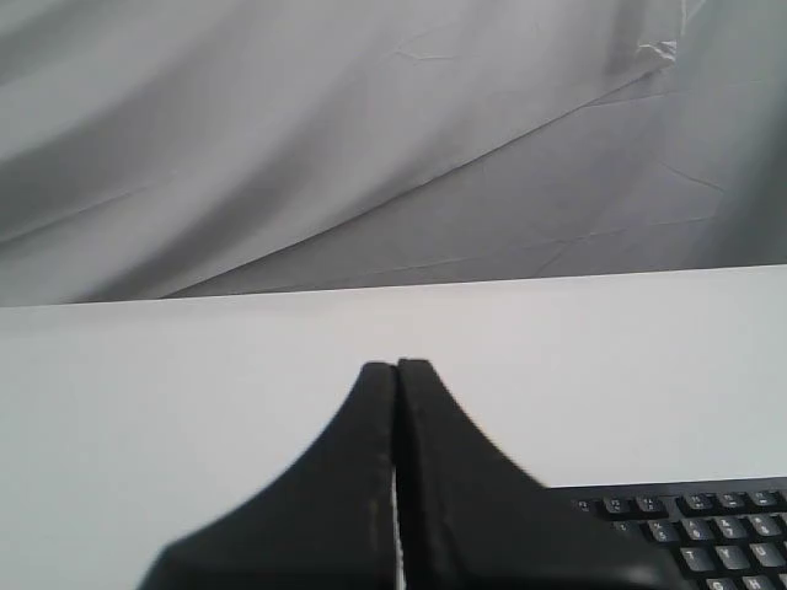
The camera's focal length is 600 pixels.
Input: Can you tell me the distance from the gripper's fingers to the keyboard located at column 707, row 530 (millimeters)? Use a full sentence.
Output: The separation between the fingertips and the keyboard located at column 707, row 530 measures 170 millimeters.
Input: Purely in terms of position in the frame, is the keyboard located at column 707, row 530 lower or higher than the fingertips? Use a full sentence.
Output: In the frame, the keyboard located at column 707, row 530 appears lower than the fingertips.
